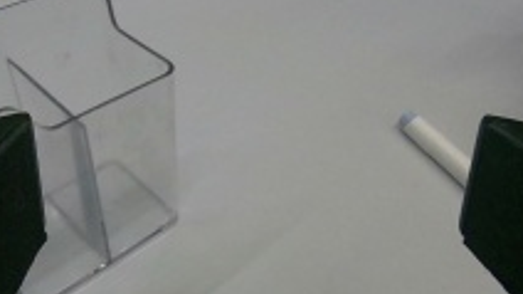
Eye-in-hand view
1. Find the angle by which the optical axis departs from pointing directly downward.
Approx. 49 deg.
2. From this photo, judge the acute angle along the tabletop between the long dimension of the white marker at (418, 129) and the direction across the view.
Approx. 62 deg.
